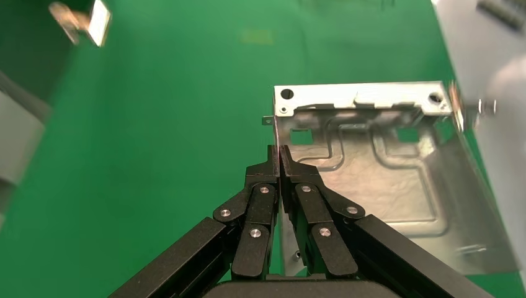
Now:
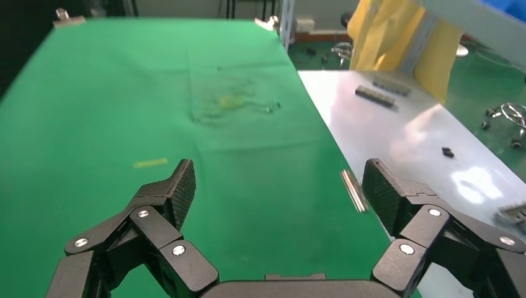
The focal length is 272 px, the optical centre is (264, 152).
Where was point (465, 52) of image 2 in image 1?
out of view
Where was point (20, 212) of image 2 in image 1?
[112, 36]
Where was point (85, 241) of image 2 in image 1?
on the gripper
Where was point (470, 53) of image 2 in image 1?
out of view
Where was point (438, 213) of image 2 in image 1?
on the gripper
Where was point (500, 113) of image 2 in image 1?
out of view
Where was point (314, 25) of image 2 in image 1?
out of view
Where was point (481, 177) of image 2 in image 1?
out of view
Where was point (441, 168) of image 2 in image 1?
out of view
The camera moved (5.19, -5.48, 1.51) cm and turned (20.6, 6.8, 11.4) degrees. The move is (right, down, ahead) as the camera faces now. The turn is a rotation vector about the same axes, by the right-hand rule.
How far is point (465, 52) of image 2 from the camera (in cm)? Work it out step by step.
In image 1: out of view, so can't triangulate
Estimated depth ≈ 265.3 cm
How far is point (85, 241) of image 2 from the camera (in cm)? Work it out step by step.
In image 1: it moves with the camera, so can't triangulate
Estimated depth ≈ 8.9 cm
